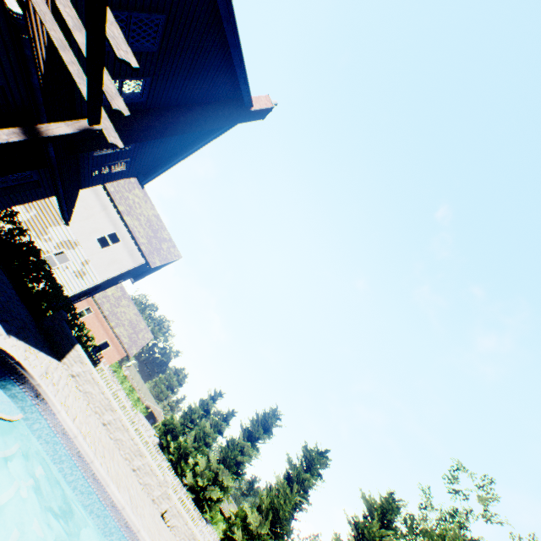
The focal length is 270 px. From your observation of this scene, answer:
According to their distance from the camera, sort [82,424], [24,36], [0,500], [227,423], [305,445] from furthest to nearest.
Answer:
[227,423] → [305,445] → [82,424] → [0,500] → [24,36]

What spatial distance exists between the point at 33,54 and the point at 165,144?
8.17 m

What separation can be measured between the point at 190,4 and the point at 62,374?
41.1 ft

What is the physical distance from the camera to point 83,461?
7352 mm

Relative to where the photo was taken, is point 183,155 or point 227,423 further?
point 227,423

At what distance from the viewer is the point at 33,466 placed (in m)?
6.82

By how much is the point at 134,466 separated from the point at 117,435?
161 cm

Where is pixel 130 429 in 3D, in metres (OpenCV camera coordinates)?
(-6.30, 7.17, 12.17)

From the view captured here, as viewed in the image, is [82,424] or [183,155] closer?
[82,424]

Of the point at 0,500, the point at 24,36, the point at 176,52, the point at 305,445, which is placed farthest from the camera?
the point at 305,445

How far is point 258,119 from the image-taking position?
13188 millimetres

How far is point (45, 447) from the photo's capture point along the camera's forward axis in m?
6.98

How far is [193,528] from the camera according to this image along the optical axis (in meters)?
13.0

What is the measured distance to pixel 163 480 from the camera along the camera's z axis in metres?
12.5

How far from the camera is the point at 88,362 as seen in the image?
11719 millimetres

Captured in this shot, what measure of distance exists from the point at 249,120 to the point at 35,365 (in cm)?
1241

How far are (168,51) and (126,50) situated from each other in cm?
617

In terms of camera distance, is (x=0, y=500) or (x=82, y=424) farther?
(x=82, y=424)

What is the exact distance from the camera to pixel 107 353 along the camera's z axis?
3597cm

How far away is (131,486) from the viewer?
33.2ft

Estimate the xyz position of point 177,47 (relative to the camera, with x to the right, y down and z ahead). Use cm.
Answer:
(-259, -619, 751)

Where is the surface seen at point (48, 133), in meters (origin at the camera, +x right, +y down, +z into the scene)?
(-2.98, -1.84, 3.63)

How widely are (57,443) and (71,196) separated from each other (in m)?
8.76
